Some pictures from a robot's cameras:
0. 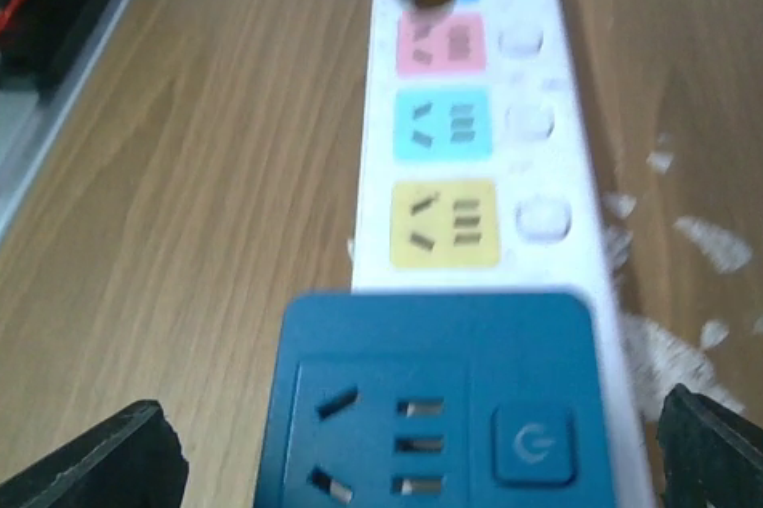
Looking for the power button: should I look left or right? right
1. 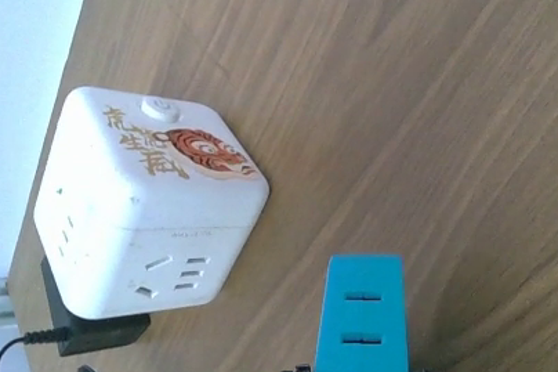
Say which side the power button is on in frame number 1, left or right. left
